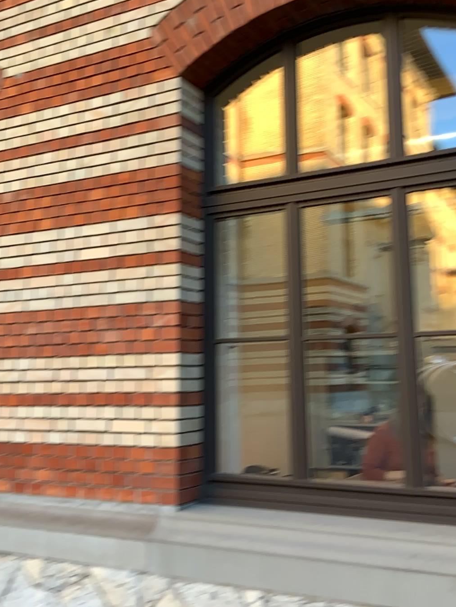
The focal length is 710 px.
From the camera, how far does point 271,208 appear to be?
4.00 m

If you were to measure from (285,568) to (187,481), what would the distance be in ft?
2.36

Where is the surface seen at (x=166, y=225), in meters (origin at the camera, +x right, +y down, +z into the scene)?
(-0.34, -0.43, 3.94)

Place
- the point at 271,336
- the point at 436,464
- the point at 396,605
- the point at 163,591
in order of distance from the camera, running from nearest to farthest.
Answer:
the point at 396,605 → the point at 163,591 → the point at 436,464 → the point at 271,336

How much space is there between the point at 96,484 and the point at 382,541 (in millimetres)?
1642

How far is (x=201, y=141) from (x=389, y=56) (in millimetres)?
1121

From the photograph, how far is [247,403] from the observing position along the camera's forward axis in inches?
172

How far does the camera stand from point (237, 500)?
12.2ft

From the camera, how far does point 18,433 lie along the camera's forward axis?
4.34 m

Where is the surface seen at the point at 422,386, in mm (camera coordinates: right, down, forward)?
(1129, 480, 4161)

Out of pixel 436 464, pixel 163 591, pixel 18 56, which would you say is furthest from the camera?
pixel 18 56

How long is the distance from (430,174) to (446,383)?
126cm

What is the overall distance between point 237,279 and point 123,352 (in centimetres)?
91

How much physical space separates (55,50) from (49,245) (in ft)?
4.19

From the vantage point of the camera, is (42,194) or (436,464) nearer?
(436,464)

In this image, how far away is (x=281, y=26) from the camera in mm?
3847

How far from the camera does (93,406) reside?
13.4 feet

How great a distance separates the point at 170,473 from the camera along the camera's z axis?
3.80 m

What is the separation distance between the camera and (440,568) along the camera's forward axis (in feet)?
9.82

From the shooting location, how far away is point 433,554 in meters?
3.02

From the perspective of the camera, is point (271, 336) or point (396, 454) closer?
point (396, 454)

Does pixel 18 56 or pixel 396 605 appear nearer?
pixel 396 605

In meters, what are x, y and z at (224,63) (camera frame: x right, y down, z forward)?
(-0.02, -1.39, 4.04)
